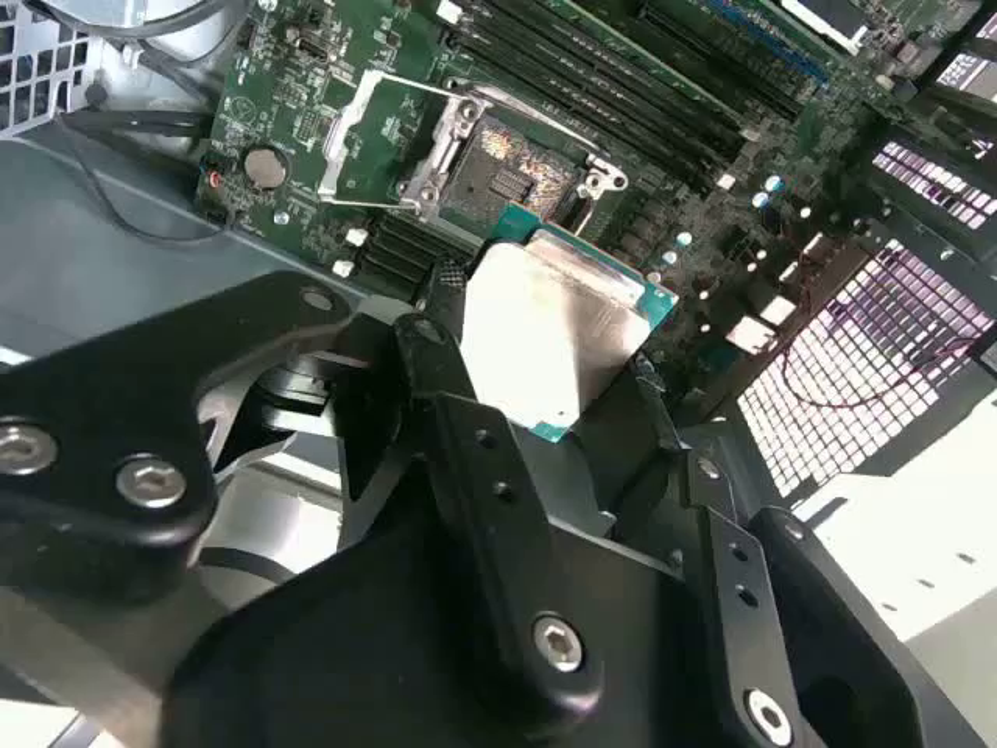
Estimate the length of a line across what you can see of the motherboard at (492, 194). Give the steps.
Physical span ≈ 33.1 cm
Endpoints: (198, 194), (841, 194)
Span in the image = 841 - 198 = 643 px
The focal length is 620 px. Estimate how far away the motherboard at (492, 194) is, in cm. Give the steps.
Distance = focal length · physical span / span in the image = 620 · 33.1 / 643 = 31.9 cm
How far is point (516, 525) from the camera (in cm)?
7.4
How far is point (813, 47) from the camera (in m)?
0.229
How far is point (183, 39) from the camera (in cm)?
29.2
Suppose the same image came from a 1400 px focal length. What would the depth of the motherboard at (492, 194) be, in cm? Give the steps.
Distance = focal length · physical span / span in the image = 1400 · 33.1 / 643 = 72.1 cm
